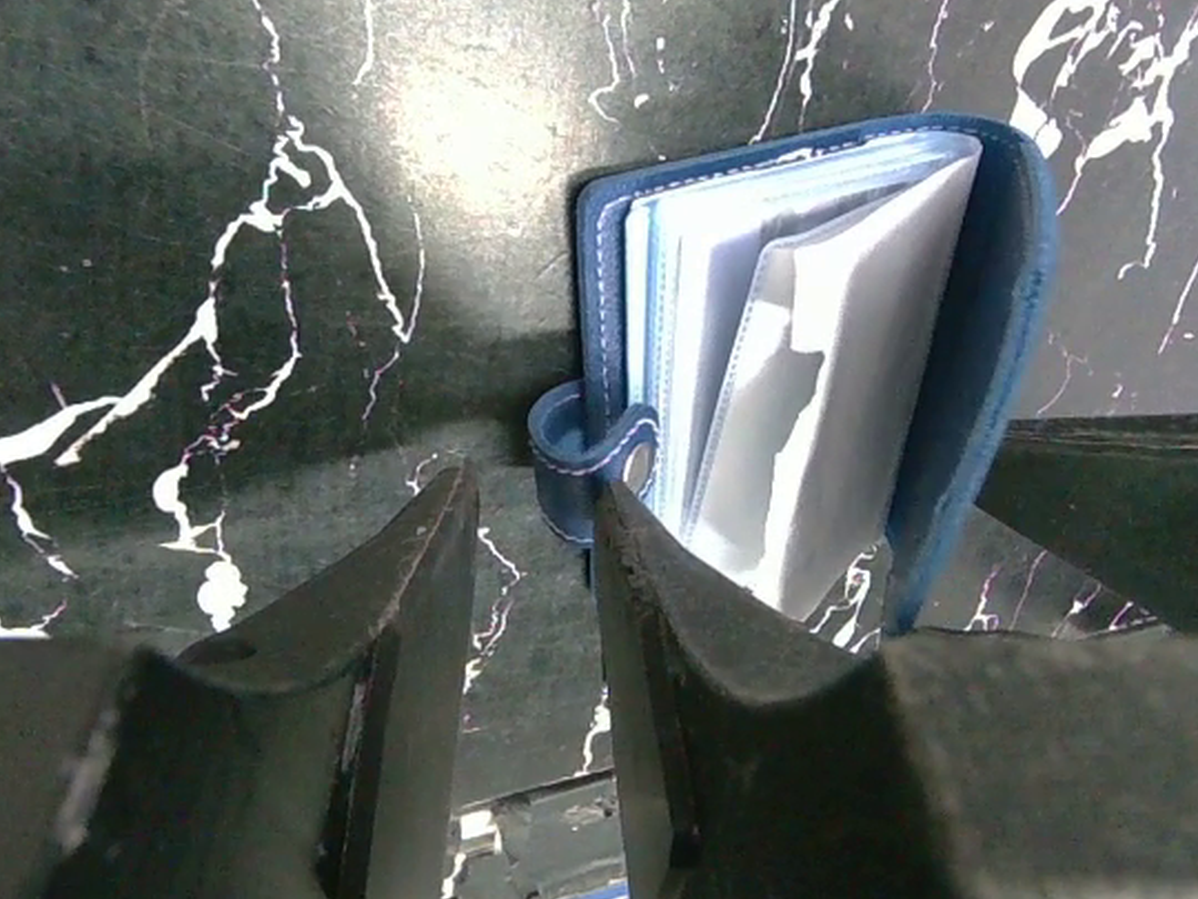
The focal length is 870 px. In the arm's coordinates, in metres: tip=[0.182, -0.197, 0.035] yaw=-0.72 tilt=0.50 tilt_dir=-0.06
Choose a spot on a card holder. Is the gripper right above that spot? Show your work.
Card holder: pixel (768, 209)
Spot straight below the gripper: (531, 490)
Offset right in the image ≈ 0.041 m
Offset up in the image ≈ 0.044 m
Image right, in the arm's axes = (cos(yaw), sin(yaw)) = (cos(-0.72), sin(-0.72)) = (0.752, -0.659)
Image up, in the arm's axes = (-sin(yaw), cos(yaw)) = (0.659, 0.752)
Move = offset right × image right + offset up × image up = 0.041 × (0.752, -0.659) + 0.044 × (0.659, 0.752) = (0.060, 0.006) m
New position = tip + move = (0.182, -0.197) + (0.060, 0.006) = (0.242, -0.191) m
Distance to move = √(0.060² + 0.006²) = 0.060 m
Lined up (within 0.02 m)? 0.060 ≥ 0.02, so no
